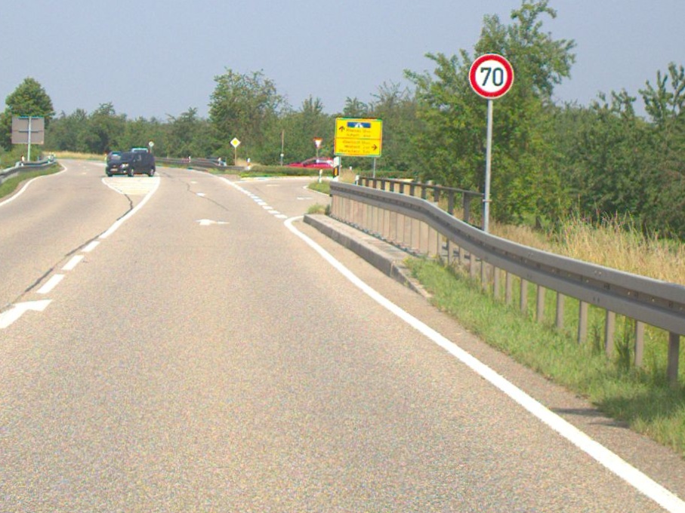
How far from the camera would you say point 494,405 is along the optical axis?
16.3 meters

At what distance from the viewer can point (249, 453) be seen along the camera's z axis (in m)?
13.6

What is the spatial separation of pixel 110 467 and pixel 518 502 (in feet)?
7.39

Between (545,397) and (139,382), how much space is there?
282 cm

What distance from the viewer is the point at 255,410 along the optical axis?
52.0ft

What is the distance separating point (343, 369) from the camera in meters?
19.1

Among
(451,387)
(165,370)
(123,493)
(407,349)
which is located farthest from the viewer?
(407,349)

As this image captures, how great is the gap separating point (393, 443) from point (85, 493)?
2.76m

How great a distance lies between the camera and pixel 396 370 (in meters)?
19.1

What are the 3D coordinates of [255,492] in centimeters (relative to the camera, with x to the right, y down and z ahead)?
(-40, 107, 1187)

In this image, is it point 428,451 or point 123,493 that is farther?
point 428,451

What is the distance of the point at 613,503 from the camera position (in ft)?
38.6

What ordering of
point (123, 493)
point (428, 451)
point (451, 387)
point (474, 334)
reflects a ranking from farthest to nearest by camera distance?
point (474, 334) > point (451, 387) > point (428, 451) > point (123, 493)

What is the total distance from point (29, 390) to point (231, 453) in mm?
3720

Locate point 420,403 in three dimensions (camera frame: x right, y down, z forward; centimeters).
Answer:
(49, 93, 1647)

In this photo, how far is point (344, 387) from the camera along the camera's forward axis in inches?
692

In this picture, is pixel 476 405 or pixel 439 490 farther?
pixel 476 405

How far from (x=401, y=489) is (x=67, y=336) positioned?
1030 cm

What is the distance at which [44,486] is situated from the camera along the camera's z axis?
1203 cm

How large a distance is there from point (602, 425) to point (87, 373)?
467 centimetres

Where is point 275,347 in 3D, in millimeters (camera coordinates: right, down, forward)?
(-548, 742, 21166)

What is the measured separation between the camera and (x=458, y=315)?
2588 cm

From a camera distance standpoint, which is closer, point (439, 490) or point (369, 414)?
point (439, 490)
